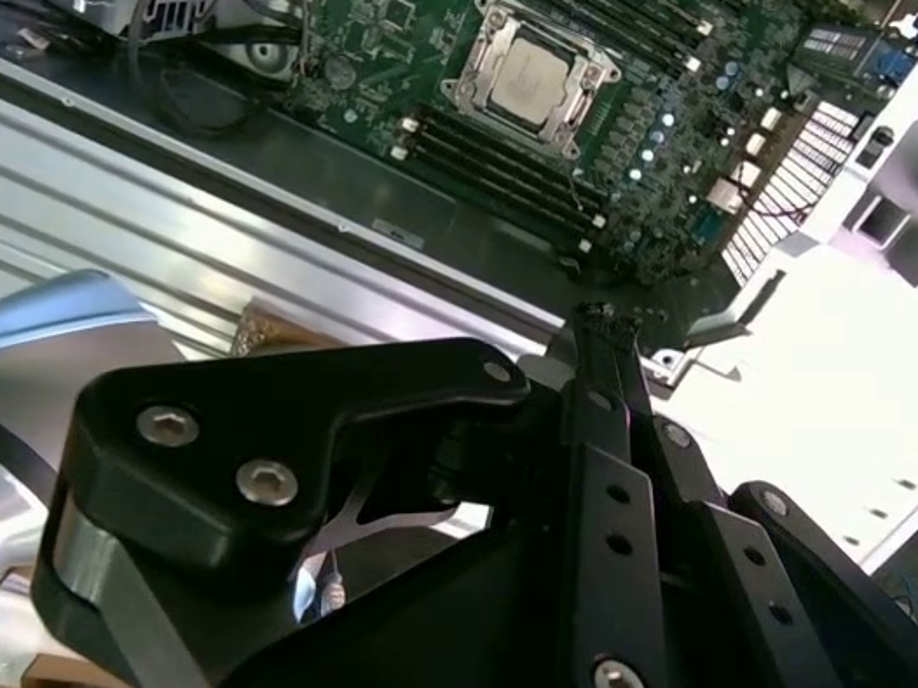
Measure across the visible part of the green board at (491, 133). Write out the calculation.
Actual size ~ 29.3 cm
Opposite edges: (332, 133), (768, 133)
Apparent size = 768 - 332 = 436 px
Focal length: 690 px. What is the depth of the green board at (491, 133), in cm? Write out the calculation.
Depth = focal length * actual size / apparent size = 690 * 29.3 / 436 = 46.4 cm
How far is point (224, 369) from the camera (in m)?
0.086
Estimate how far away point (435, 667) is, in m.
0.067
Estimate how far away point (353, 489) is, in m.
0.098
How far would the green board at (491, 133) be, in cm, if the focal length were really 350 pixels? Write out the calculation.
Depth = focal length * actual size / apparent size = 350 * 29.3 / 436 = 23.5 cm
